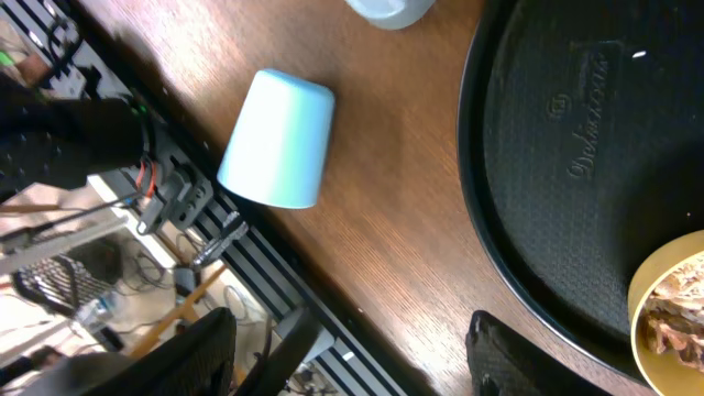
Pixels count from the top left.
From where the picture was taken, the point at (x=637, y=154) is about 22.0 centimetres away.
From where the picture was taken, the point at (x=102, y=167) is about 27.9 centimetres away.
From where the picture was taken, the point at (x=450, y=83) is about 24.9 centimetres away.
From where the picture was taken, the point at (x=138, y=40) is about 33.0 centimetres away.
From where the picture was taken, the point at (x=508, y=217) is about 25.6 centimetres away.
From where the picture was taken, the point at (x=686, y=33) is about 19.7 centimetres away.
From the lens, the point at (x=688, y=195) is about 21.7 centimetres away.
The direct distance between the point at (x=508, y=217) and the point at (x=688, y=195) works out to 10.2 centimetres.
